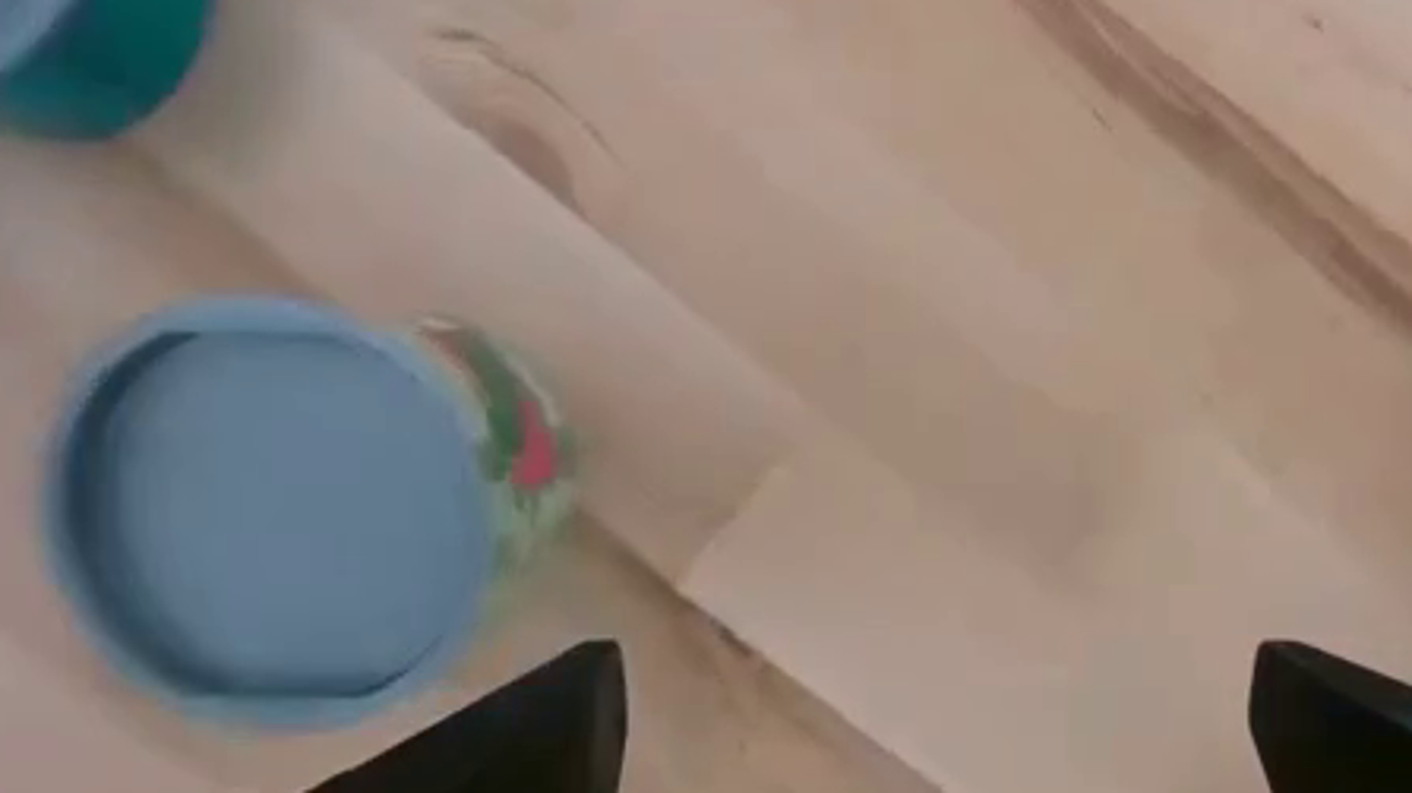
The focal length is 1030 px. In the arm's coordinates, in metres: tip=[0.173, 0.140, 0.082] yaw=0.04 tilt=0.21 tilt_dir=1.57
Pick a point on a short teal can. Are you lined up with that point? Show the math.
Short teal can: at (26, 23)
Going straight down, the gripper lands at: (907, 520)
Gap right in the picture ≈ -0.139 m
Gap up in the picture ≈ 0.084 m
Picture right, in the arm's axes = (cos(yaw), sin(yaw)) = (cos(0.04), sin(0.04)) = (0.999, 0.040)
Picture up, in the arm's axes = (-sin(yaw), cos(yaw)) = (-0.040, 0.999)
Move = gap right × picture right + gap up × picture up = -0.139 × (0.999, 0.040) + 0.084 × (-0.040, 0.999) = (-0.142, 0.078) m
New position = tip + move = (0.173, 0.140) + (-0.142, 0.078) = (0.031, 0.218) m
Distance to move = √((-0.142)² + 0.078²) = 0.162 m
Lined up (within 0.02 m)? 0.162 ≥ 0.02, so no
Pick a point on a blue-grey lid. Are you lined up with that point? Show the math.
Blue-grey lid: at (266, 497)
Going straight down, the gripper lands at: (907, 520)
Gap right in the picture ≈ -0.100 m
Gap up in the picture ≈ 0.012 m
Picture right, in the arm's axes = (cos(yaw), sin(yaw)) = (cos(0.04), sin(0.04)) = (0.999, 0.040)
Picture up, in the arm's axes = (-sin(yaw), cos(yaw)) = (-0.040, 0.999)
Move = gap right × picture right + gap up × picture up = -0.100 × (0.999, 0.040) + 0.012 × (-0.040, 0.999) = (-0.100, 0.008) m
New position = tip + move = (0.173, 0.140) + (-0.100, 0.008) = (0.073, 0.148) m
Distance to move = √((-0.100)² + 0.008²) = 0.100 m
Lined up (within 0.02 m)? 0.100 ≥ 0.02, so no
